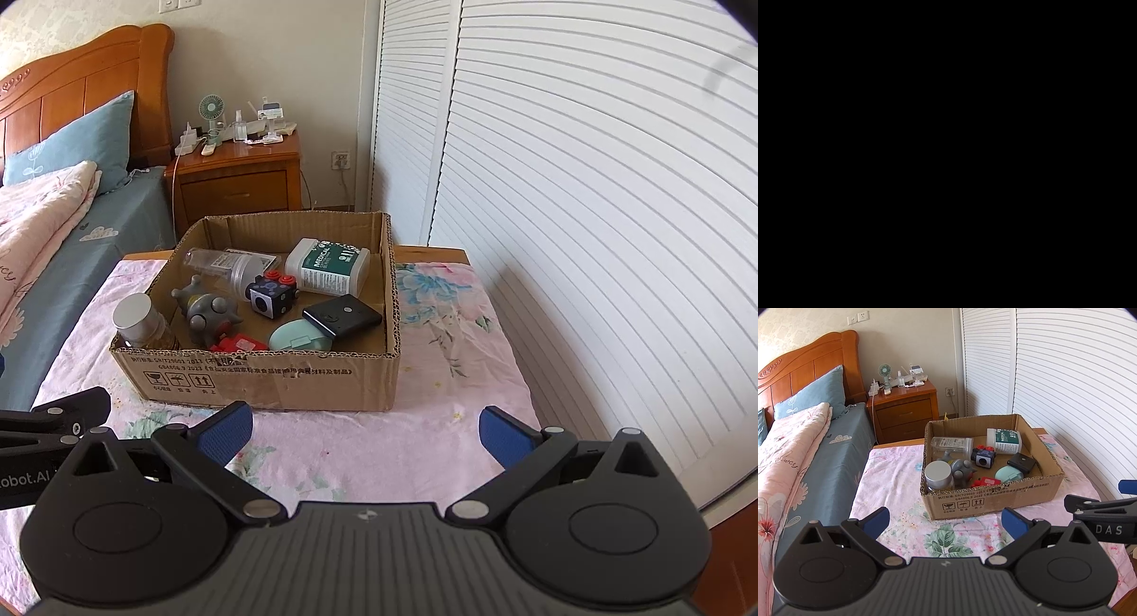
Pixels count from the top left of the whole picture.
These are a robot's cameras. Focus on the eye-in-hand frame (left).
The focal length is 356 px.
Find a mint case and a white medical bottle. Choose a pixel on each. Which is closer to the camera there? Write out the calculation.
Mint case: at (299, 336), depth: about 32.4 cm
White medical bottle: at (330, 266), depth: about 37.2 cm
Compare the depths: 32.4 < 37.2
Answer: mint case
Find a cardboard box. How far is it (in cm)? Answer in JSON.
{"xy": [266, 379], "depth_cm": 27.0}
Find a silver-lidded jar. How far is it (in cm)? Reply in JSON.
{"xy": [137, 319], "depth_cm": 24.2}
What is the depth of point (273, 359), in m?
0.255
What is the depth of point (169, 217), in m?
1.070
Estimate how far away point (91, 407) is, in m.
0.123
